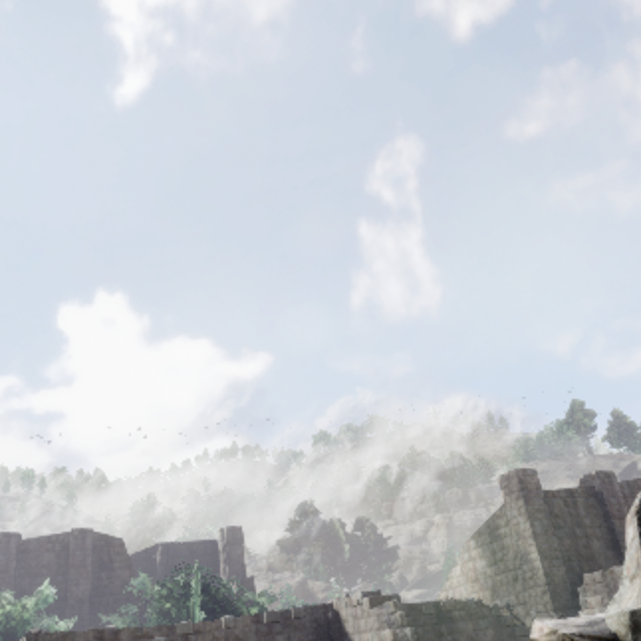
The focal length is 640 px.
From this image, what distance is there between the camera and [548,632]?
4.13 m

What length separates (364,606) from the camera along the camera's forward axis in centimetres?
2066

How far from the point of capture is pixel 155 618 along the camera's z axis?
33.3 m

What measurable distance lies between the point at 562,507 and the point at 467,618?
774 centimetres

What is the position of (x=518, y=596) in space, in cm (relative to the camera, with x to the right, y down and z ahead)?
(903, 1243, 2821)

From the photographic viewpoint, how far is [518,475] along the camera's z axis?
1129 inches

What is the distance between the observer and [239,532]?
47.9 metres

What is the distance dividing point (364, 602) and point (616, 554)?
15081mm

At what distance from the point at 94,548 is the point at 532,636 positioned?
138 feet

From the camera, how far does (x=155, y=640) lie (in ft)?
67.5

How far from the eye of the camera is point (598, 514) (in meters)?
29.8

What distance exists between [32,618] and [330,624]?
16.7 m

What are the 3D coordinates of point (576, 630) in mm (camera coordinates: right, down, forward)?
(1698, 2041, 4105)

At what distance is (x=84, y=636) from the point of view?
1998cm

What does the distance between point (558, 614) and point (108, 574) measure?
2778 centimetres

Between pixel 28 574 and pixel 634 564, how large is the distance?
138ft

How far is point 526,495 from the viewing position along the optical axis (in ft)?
92.8

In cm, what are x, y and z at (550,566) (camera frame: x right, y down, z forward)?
(1001, 1063, 2692)
